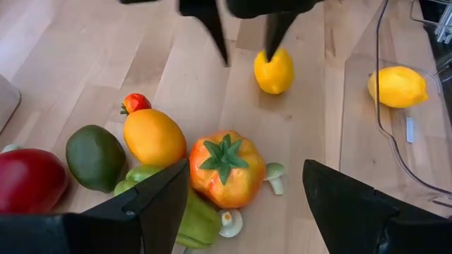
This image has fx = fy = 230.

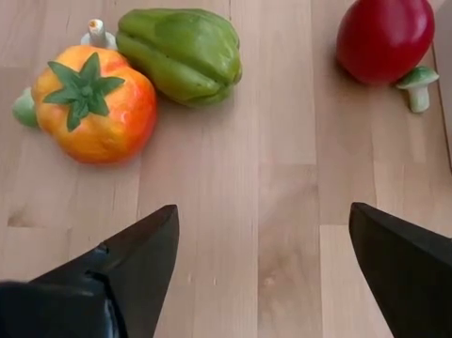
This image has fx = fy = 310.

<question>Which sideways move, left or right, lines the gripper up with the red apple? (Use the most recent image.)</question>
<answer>right</answer>
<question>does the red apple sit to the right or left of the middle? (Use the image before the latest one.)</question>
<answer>left</answer>
